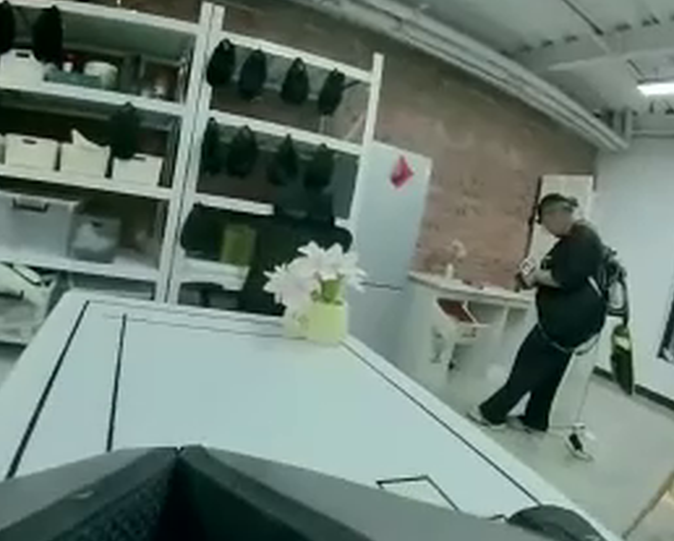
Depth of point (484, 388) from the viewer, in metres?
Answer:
That's 3.36 meters.
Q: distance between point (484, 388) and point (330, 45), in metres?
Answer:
About 2.94 meters apart.
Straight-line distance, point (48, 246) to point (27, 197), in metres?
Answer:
My estimate is 0.27 meters.
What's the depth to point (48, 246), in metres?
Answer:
Its depth is about 1.54 meters.
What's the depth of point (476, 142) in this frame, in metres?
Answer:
About 3.66 meters.
